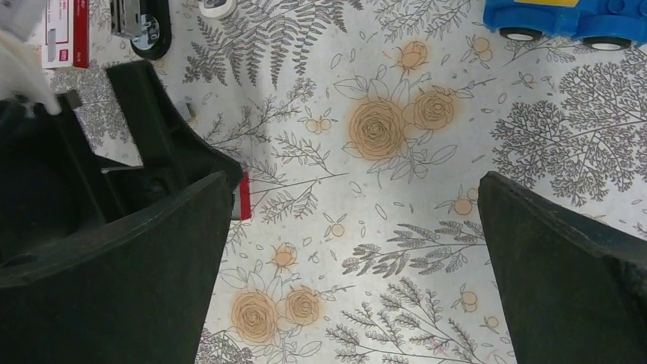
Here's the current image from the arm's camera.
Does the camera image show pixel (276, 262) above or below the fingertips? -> below
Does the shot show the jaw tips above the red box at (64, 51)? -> no
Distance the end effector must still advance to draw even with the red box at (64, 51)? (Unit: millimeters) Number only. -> 201
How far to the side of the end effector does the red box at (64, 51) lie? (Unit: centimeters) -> left 24.6
